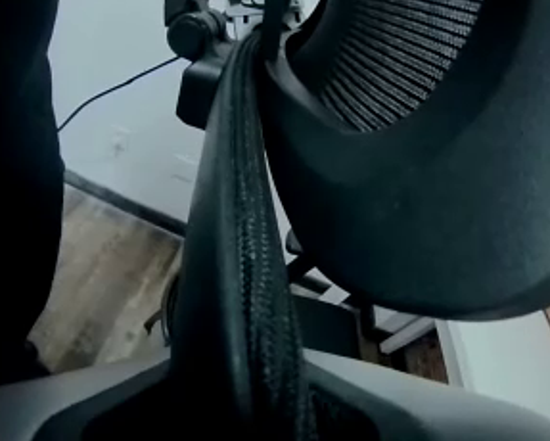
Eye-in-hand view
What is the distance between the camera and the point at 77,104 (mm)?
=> The camera is 948 millimetres from the point at 77,104.
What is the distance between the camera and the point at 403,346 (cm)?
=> That's 136.3 centimetres.
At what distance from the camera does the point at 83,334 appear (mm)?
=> 842 millimetres from the camera.
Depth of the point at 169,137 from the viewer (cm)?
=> Approximately 101.0 centimetres.
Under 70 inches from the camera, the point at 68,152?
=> yep
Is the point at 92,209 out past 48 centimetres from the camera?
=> yep
